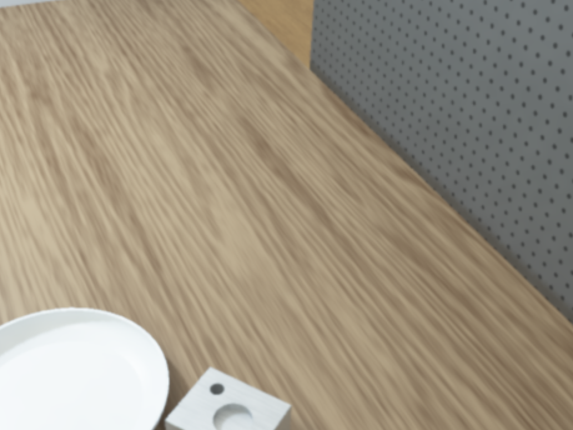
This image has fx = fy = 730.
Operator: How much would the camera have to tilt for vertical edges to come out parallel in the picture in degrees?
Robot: approx. 38 degrees
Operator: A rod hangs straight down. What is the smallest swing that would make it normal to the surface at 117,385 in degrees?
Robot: approx. 0 degrees
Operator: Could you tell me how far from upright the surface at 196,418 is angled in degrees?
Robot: approx. 90 degrees
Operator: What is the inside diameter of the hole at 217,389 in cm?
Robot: approx. 1.0 cm
